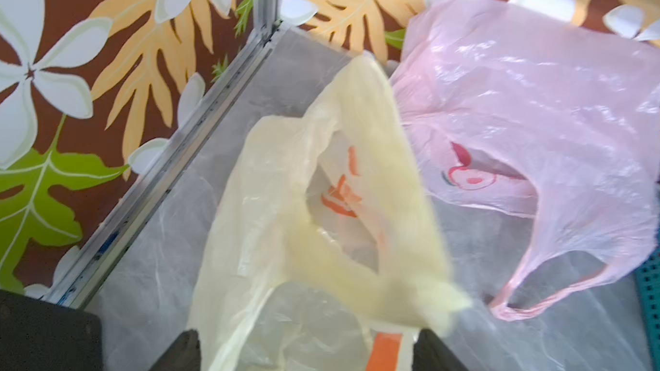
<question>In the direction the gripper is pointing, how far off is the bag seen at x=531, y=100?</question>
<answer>30.7 centimetres</answer>
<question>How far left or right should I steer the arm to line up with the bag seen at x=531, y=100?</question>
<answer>26.3 centimetres to the right</answer>
